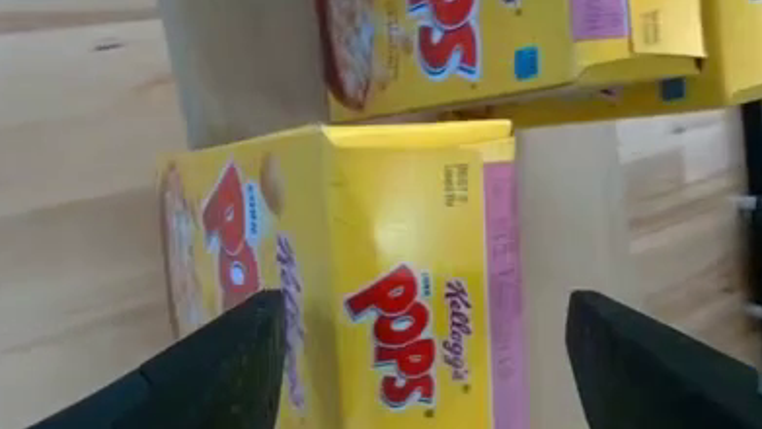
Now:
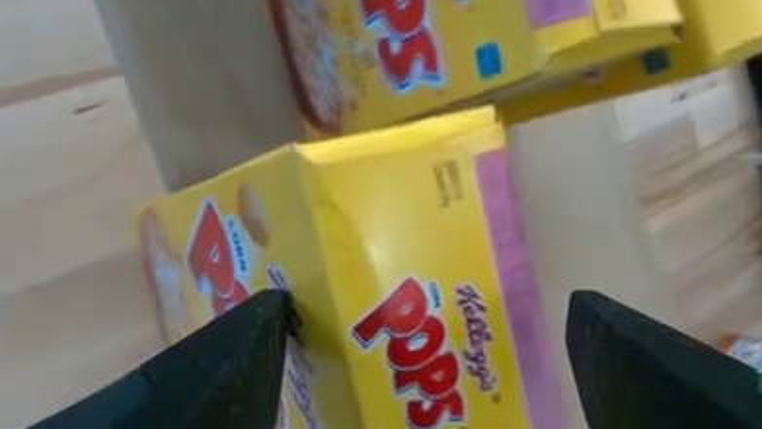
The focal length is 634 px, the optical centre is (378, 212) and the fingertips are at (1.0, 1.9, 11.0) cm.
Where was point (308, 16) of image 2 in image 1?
out of view
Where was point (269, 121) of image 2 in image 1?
[297, 88]
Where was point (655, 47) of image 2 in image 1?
[677, 76]
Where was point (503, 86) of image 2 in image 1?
[534, 89]
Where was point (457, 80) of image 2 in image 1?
[491, 77]
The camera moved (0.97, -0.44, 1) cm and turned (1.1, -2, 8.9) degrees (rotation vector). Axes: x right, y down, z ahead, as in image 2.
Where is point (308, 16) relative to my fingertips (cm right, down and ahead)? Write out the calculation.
In image 1: out of view, so can't triangulate
Depth ≈ 19.4 cm
Right of the camera = (x - centre x) * depth / focal length = (308 - 378) * 19.4 / 634 = -2.1 cm
Down from the camera = (y - centre y) * depth / focal length = (16 - 212) * 19.4 / 634 = -6.0 cm
From the fingertips = (right, down, depth) - fingertips = (-2.1, -6.0, 19.4) - (1.0, 1.9, 11.0) = (-3.1, -7.9, 8.4) cm
Would closing now pinch that exact spot? no
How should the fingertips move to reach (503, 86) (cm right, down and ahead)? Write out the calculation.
In image 1: (534, 89)
Lens distortion: small
Without the rotation = (534, 89) rotated by (-1.1, 2, -8.9) degrees = (537, 76)
Disparity in x = 537 - 503 = 34 px
Pixels from centre = 537 - 378 = 159 px
Depth = (focal length * move right - pixels from centre * move ahead) / disparity = (634 * 0.97 - 159 * 1) / 34 = (614.98 - 159) / 34 = 455.98 / 34 = 13.4 cm
Right of the camera = (x - centre x) * depth / focal length = (503 - 378) * 13.4 / 634 = 2.6 cm
Down from the camera = (y - centre y) * depth / focal length = (86 - 212) * 13.4 / 634 = -2.7 cm
From the fingertips = (right, down, depth) - fingertips = (2.6, -2.7, 13.4) - (1.0, 1.9, 11.0) = (1.6, -4.6, 2.4) cm
Would closing now pinch that exact spot? no
